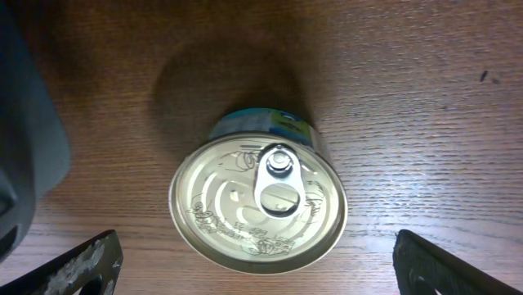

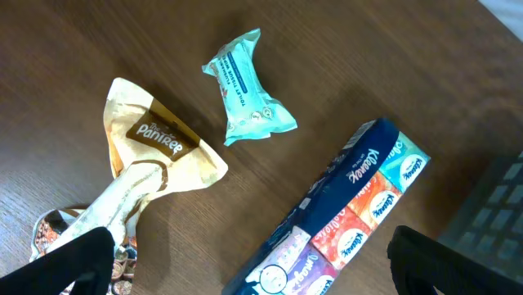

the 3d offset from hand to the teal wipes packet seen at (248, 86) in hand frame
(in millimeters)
For the jaws to reach the teal wipes packet seen at (248, 86), they need to travel 14 mm left, 7 mm up and 211 mm forward.

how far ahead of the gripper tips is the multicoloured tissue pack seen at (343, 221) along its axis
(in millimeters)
The gripper's remaining advance to be level with the multicoloured tissue pack seen at (343, 221) is 142 mm.

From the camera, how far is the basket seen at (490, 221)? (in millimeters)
The basket seen at (490, 221) has a depth from the camera of 329 mm.

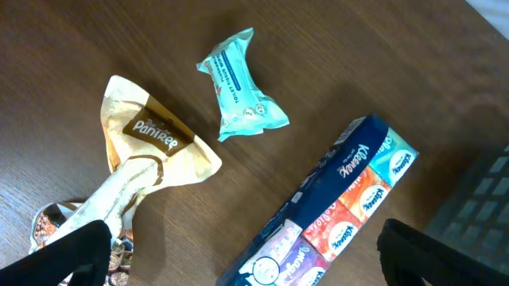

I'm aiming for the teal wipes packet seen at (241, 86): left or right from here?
Relative to the end effector, the teal wipes packet seen at (241, 86) falls on the left.

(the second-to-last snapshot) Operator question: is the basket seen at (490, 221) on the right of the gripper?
Yes

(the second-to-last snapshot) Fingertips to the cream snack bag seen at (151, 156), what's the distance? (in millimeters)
The gap from the gripper tips to the cream snack bag seen at (151, 156) is around 204 mm.

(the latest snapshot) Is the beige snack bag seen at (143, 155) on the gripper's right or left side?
To grasp the beige snack bag seen at (143, 155), the jaws have to slide left.

